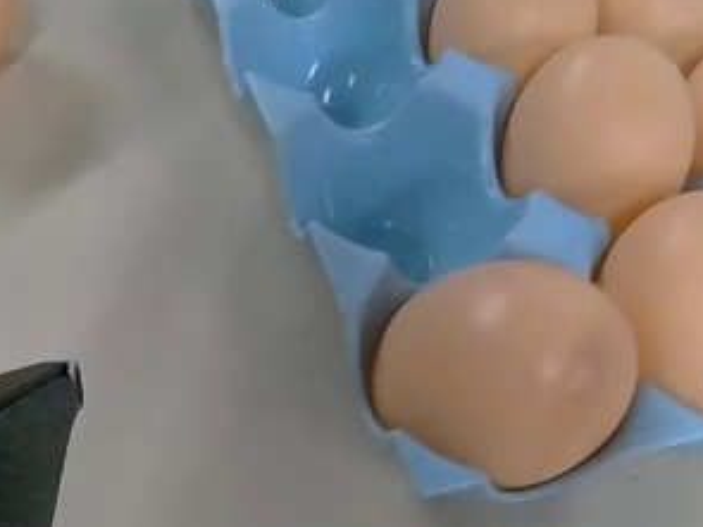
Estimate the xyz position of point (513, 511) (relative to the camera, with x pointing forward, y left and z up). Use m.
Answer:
(0.182, -0.032, -0.049)

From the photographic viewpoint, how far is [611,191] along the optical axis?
0.668 feet

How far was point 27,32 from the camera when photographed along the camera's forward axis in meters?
0.283

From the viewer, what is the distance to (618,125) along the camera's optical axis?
0.664 ft

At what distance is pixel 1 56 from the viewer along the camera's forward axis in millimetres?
271

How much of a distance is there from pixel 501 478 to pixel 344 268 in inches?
2.06

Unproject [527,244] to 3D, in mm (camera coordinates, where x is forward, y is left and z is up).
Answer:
(189, -35, 4)

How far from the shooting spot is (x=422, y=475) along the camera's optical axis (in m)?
0.160

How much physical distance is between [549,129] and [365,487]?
0.086m

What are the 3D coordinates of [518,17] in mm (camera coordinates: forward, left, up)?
(227, -40, 58)

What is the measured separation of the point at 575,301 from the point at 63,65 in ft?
0.580

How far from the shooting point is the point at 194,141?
0.843 feet

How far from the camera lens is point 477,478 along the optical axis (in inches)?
6.12

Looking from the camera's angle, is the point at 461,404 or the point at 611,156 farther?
the point at 611,156

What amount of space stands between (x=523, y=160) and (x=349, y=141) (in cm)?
3.9

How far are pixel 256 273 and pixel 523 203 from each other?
6.6cm

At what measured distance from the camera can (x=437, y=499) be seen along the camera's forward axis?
18.3 cm

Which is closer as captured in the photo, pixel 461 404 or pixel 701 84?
pixel 461 404

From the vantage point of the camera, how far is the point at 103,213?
0.231 meters

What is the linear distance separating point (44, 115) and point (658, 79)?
0.513 ft
